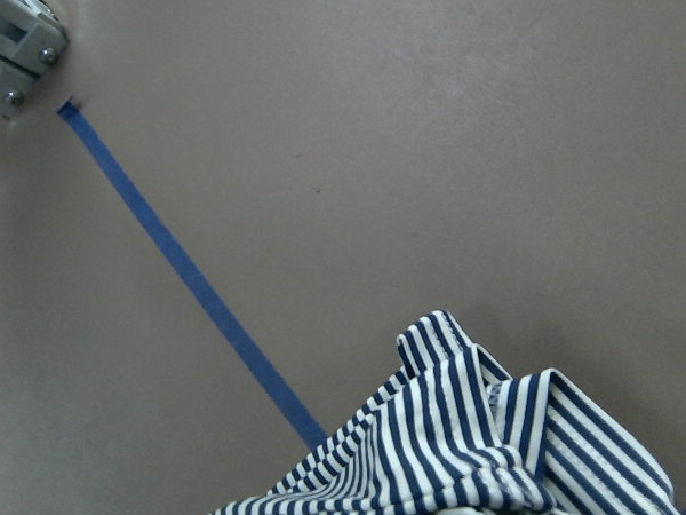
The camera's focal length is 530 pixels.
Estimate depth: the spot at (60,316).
That's 286 millimeters.
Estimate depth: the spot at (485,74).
That's 226 millimeters.
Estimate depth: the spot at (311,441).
That's 223 millimeters.
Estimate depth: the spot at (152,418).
That's 254 millimeters.
